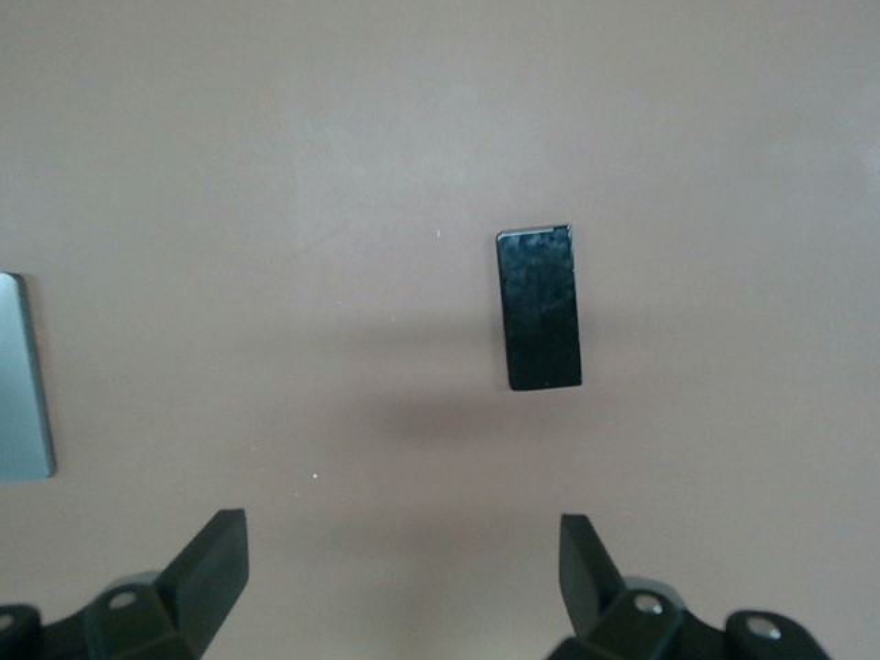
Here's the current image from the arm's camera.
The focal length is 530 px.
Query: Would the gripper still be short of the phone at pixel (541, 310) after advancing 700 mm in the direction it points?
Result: Nope
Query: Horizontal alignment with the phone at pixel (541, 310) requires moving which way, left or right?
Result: Right
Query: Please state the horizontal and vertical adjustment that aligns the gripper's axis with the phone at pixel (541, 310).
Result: Right 109 mm; up 40 mm
